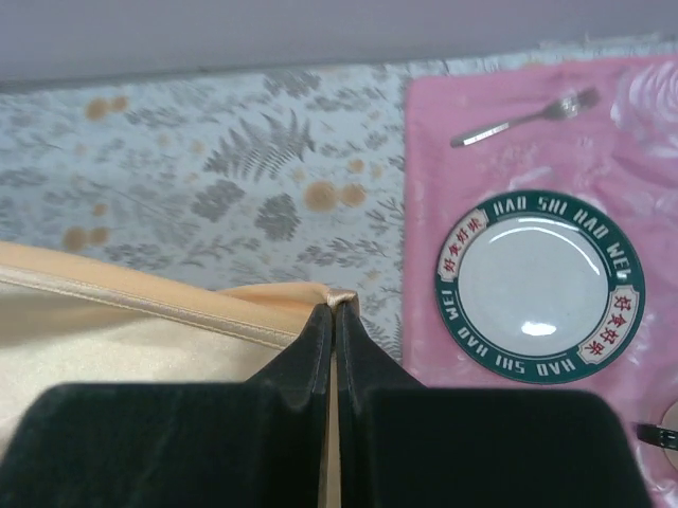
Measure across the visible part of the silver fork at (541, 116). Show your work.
True span ≈ 16.2 cm
Opposite edges: (458, 147), (598, 96)
Span in pixels = √((598 − 458)² + (147 − 96)²) = 149 px
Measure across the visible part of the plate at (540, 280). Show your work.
True span ≈ 19.9 cm
Opposite edges: (435, 287), (644, 287)
Span in pixels = 644 − 435 = 209 px
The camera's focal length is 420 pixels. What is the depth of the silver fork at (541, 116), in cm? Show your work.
Distance = focal length × true span / span in pixels = 420 × 16.2 / 149 = 45.7 cm
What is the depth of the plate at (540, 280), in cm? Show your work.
Distance = focal length × true span / span in pixels = 420 × 19.9 / 209 = 40.0 cm
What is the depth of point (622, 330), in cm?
39.9
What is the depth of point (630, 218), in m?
0.426
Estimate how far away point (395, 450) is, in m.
0.031
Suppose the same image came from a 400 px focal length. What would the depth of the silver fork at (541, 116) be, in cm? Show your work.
Distance = focal length × true span / span in pixels = 400 × 16.2 / 149 = 43.5 cm
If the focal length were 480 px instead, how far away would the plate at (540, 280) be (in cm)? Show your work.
Distance = focal length × true span / span in pixels = 480 × 19.9 / 209 = 45.7 cm
